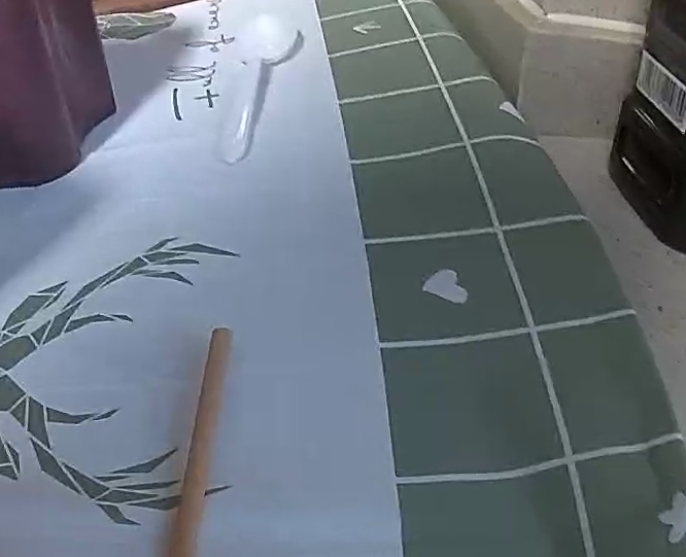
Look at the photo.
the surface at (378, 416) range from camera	0.17 meters
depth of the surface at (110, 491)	0.16 meters
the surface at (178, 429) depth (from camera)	0.17 meters
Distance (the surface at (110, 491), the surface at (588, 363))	0.14 meters
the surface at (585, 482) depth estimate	0.15 meters
